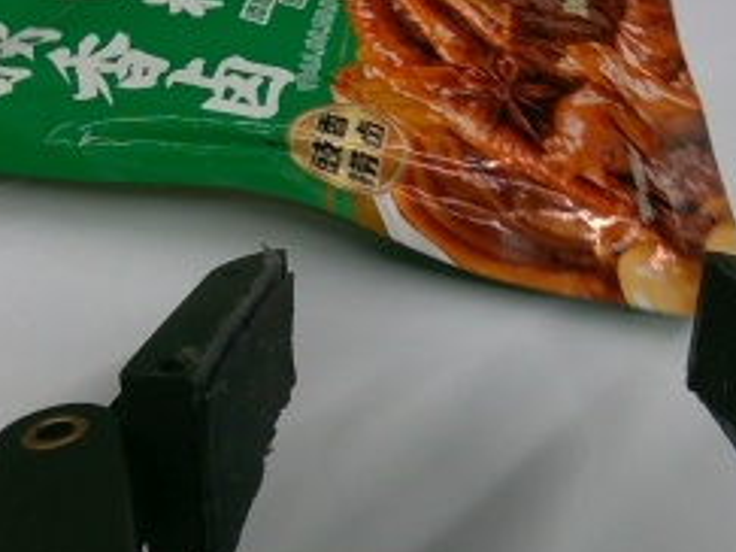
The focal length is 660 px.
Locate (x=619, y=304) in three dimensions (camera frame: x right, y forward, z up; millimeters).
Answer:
(60, 151, -7)

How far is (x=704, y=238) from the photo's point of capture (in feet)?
0.491

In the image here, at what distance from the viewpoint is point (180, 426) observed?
6.9cm

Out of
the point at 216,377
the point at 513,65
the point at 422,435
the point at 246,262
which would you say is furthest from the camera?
the point at 513,65

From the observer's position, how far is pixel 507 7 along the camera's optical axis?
0.618 ft

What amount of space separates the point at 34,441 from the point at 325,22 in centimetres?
13.3

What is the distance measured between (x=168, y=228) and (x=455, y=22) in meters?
0.096

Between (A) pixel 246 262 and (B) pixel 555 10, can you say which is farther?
(B) pixel 555 10

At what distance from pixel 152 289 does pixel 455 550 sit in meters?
0.079

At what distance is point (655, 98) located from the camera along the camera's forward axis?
6.96 inches

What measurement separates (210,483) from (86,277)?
8.3cm

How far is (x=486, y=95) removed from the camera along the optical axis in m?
0.163

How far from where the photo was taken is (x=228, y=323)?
7.7cm

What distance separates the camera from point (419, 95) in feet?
0.525

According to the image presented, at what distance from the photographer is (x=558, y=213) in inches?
5.77

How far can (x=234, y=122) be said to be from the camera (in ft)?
0.484

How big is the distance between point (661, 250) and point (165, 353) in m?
0.117

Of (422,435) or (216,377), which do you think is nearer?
(216,377)

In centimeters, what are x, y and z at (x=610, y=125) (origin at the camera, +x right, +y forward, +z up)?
(6.3, 16.4, 3.9)

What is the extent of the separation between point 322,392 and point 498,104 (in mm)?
83

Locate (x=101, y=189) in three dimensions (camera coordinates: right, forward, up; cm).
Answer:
(-5.9, 15.2, 1.9)

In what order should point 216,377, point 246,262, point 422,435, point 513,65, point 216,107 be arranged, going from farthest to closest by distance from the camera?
1. point 513,65
2. point 216,107
3. point 422,435
4. point 246,262
5. point 216,377

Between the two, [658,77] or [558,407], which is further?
[658,77]
